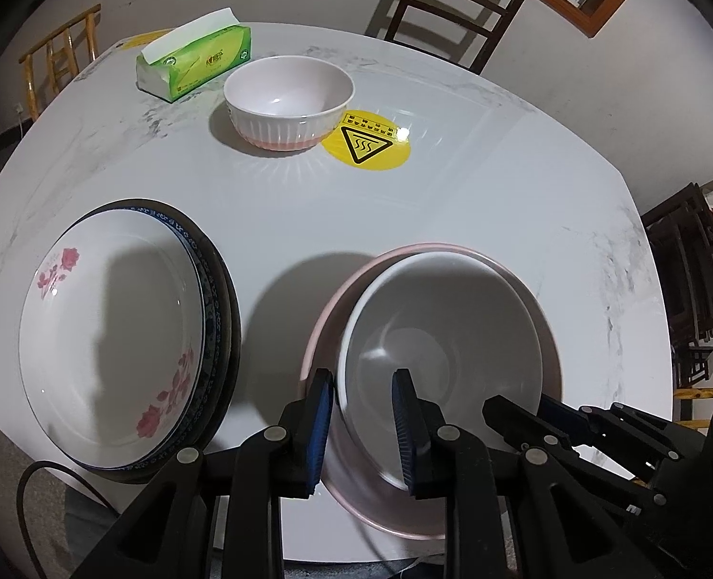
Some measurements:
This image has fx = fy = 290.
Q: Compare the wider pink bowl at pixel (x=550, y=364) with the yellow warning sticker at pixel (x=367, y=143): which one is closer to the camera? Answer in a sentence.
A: That's the wider pink bowl.
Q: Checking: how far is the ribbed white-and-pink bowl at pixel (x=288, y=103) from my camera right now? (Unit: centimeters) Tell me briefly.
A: Estimated at 25.8 centimeters.
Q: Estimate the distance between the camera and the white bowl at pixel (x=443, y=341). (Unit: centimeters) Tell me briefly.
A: 17.7 centimeters from the camera.
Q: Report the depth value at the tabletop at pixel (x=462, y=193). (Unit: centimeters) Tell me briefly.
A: Close to 28.1 centimeters.
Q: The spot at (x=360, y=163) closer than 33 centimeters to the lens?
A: yes
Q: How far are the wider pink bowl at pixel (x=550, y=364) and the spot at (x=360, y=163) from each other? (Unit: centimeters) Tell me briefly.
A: Just about 23.2 centimeters.
